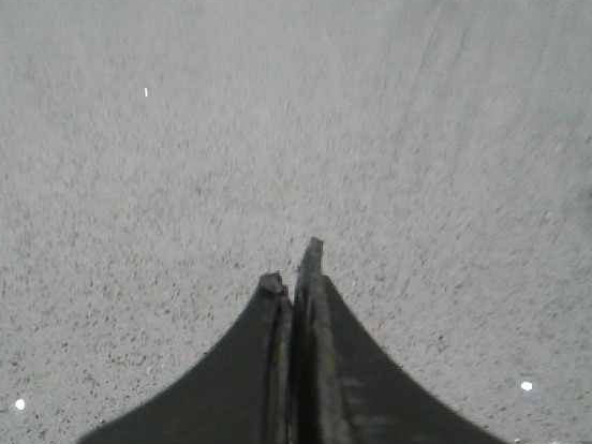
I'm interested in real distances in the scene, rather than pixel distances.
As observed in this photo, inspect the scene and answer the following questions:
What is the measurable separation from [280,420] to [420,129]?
1.347ft

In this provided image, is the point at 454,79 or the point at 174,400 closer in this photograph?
the point at 174,400

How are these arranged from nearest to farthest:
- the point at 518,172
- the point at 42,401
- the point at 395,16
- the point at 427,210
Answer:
the point at 42,401 → the point at 427,210 → the point at 518,172 → the point at 395,16

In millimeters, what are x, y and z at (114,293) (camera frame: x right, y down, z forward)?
(-107, 42, 315)

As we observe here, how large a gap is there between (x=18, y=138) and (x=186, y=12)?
0.303 meters

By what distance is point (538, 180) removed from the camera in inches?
15.79

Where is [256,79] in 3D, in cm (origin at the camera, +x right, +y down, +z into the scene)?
(-3.9, -14.3, 52.1)

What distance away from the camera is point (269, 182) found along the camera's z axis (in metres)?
0.397

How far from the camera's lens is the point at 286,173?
0.406m

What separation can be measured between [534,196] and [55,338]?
12.98 inches

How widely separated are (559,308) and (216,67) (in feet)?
1.292

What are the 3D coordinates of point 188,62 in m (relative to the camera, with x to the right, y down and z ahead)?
(-0.114, -0.168, 0.548)

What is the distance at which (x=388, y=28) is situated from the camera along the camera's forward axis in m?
0.624

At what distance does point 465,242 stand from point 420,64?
272 mm

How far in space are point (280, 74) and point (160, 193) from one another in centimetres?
21.3

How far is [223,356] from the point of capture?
0.084 meters

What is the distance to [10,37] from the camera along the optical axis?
1.929 ft

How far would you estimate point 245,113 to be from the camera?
473mm

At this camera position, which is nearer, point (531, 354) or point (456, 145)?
point (531, 354)

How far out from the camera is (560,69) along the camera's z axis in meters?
0.546

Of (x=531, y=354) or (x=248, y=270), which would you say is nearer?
(x=531, y=354)

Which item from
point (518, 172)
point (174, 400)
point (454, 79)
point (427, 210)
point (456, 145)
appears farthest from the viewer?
point (454, 79)

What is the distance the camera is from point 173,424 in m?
0.063
